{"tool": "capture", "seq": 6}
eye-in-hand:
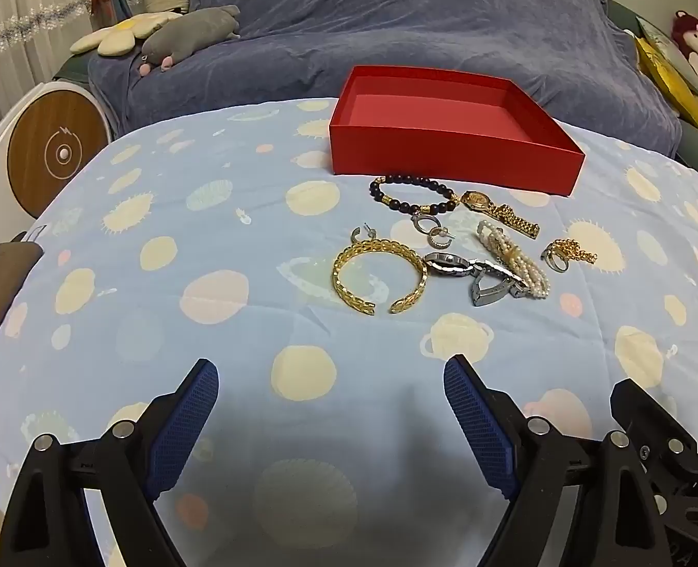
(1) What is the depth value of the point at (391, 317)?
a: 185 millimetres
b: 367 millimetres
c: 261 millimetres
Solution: a
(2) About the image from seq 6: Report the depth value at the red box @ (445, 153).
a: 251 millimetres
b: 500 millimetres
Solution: a
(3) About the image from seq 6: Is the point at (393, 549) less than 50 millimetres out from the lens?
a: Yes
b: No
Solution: b
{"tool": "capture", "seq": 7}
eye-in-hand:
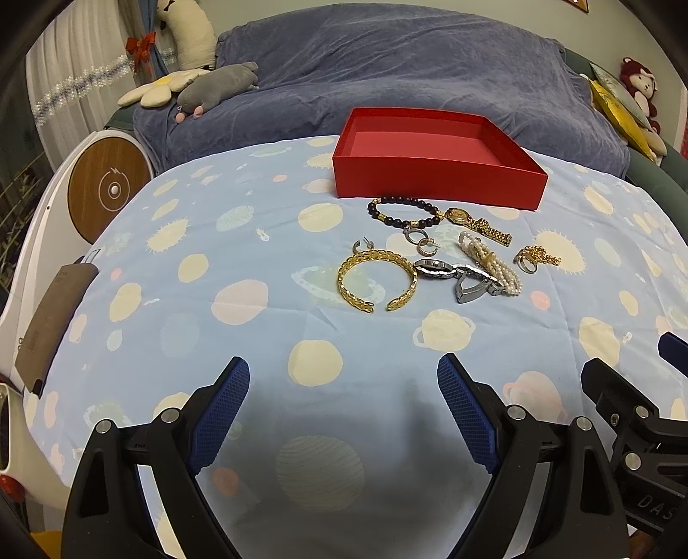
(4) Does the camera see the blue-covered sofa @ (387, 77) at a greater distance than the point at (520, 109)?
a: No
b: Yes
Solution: b
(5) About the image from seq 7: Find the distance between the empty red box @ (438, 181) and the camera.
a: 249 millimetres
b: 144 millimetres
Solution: a
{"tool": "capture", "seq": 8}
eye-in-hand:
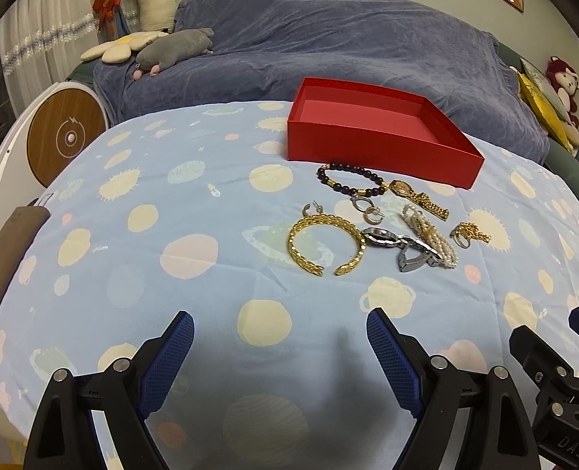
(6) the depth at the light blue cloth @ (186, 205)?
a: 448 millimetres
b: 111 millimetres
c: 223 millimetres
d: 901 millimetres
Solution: c
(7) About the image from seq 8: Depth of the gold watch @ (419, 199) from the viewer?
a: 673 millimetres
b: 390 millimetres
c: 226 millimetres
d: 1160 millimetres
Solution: c
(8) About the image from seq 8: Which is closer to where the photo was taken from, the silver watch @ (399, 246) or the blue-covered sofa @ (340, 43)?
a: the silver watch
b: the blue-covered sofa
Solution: a
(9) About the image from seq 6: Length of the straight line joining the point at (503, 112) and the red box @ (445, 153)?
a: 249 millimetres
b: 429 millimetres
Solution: a
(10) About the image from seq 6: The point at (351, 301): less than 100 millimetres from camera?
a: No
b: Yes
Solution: a
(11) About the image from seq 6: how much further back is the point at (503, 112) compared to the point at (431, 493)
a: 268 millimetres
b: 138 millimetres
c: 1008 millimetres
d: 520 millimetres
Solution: a
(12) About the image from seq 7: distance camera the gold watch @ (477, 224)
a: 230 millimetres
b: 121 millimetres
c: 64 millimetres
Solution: a
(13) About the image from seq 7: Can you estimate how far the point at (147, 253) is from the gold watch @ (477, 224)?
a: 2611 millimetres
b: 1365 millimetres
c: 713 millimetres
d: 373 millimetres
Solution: d
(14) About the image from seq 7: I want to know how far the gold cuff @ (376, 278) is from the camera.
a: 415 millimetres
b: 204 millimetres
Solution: b
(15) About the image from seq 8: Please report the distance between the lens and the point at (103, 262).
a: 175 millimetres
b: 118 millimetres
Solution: a
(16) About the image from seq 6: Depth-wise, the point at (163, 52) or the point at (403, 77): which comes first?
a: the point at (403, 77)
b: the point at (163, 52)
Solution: a
